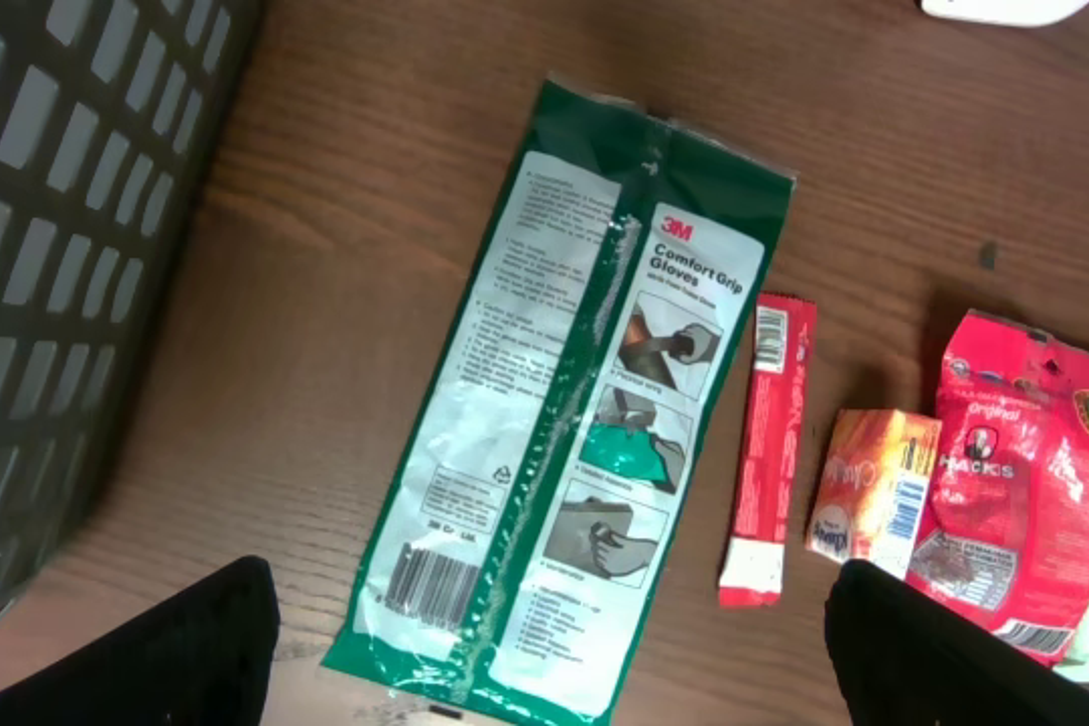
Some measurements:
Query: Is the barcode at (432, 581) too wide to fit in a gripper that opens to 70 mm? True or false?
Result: false
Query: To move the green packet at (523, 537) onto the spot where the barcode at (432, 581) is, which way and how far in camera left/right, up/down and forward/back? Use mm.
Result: 41 left / 19 down / 5 back
